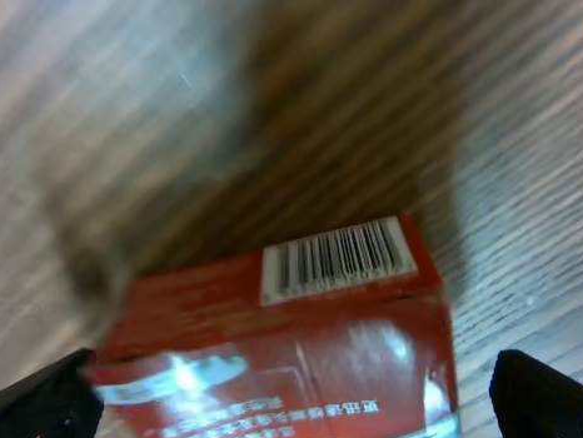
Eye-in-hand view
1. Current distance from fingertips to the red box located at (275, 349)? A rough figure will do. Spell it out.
two centimetres
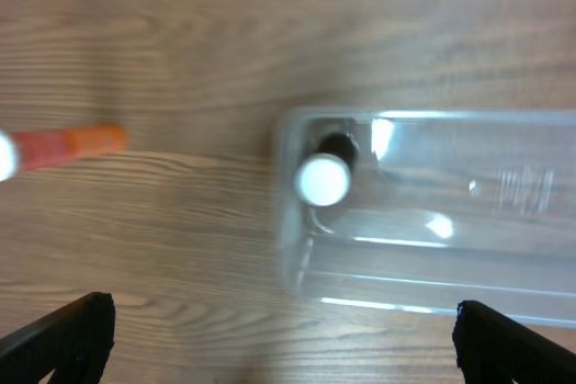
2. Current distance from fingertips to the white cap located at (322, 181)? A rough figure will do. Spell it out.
thirteen centimetres
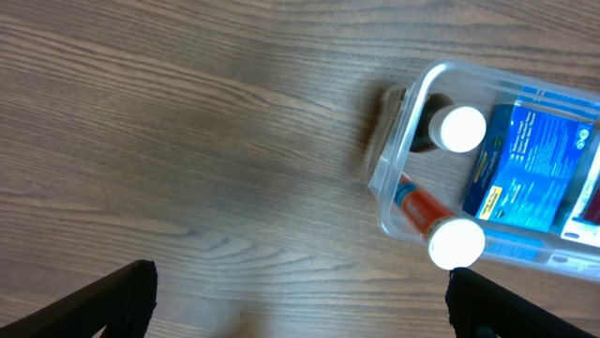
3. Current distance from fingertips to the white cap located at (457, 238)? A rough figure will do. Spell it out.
thirteen centimetres
